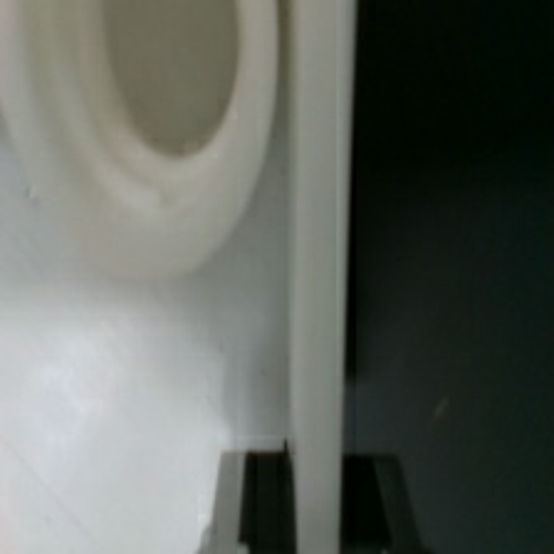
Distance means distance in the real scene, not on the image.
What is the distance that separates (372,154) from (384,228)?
12 mm

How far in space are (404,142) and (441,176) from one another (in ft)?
0.04

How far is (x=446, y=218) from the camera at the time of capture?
105mm

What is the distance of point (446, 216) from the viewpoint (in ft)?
0.34

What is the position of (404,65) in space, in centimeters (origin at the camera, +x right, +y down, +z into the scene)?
(3.1, -2.9, 9.7)

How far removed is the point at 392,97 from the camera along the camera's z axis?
0.10 metres

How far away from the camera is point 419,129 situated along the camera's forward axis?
0.10 meters

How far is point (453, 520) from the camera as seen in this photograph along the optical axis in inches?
4.92

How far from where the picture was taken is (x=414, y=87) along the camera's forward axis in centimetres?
9.8

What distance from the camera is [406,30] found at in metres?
0.10

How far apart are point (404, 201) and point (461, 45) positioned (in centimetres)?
2.5

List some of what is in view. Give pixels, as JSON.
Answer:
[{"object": "round corner socket", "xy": [149, 100]}]

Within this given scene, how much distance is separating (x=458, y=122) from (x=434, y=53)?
12mm

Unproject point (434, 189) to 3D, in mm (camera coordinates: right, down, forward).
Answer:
(40, -12, 103)

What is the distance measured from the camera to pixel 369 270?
0.11 metres
